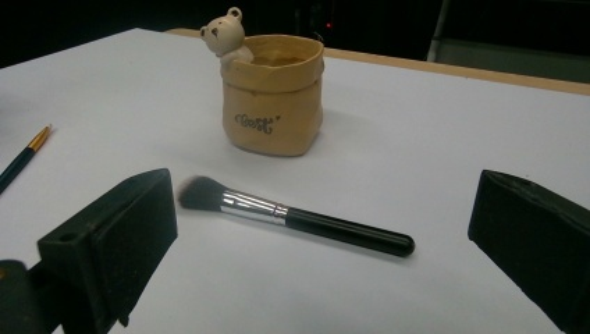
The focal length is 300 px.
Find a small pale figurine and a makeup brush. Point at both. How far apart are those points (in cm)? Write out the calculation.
Small pale figurine: pixel (221, 34), depth ≈ 19.8 cm
Makeup brush: pixel (203, 195), depth ≈ 19.8 cm
Difference across the image ≈ 10.7 cm
Depth difference = 19.8 - 19.8 = 0.0 cm
Total distance = sqrt(difference across the image^2 + depth difference^2) = sqrt(10.7^2 + 0.0^2) = 10.7 cm
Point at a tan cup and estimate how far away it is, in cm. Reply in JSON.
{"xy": [272, 86], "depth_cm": 20.5}
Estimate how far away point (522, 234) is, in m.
0.073
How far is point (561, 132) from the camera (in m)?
0.260
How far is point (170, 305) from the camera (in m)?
0.154
